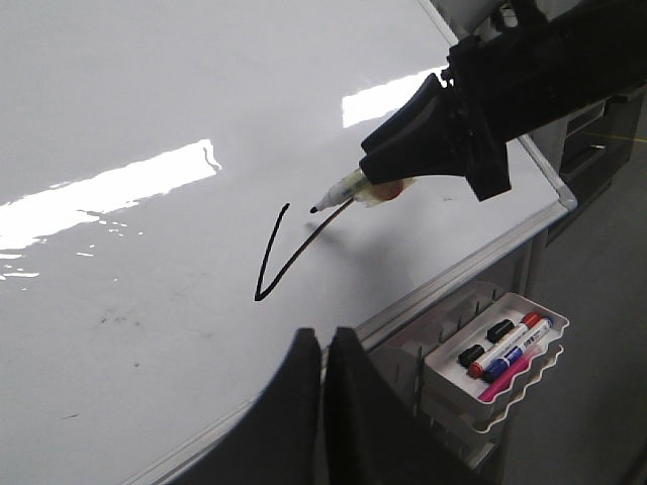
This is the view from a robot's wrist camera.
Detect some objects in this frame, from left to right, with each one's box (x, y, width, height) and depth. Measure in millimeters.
- white marker tray: [423, 293, 146, 137], 541 mm
- black marker cap: [458, 345, 27, 23], 588 mm
- red marker: [468, 312, 74, 66], 567 mm
- pink marker: [478, 344, 65, 58], 571 mm
- blue marker: [482, 317, 70, 66], 567 mm
- black marker cap: [486, 319, 29, 25], 622 mm

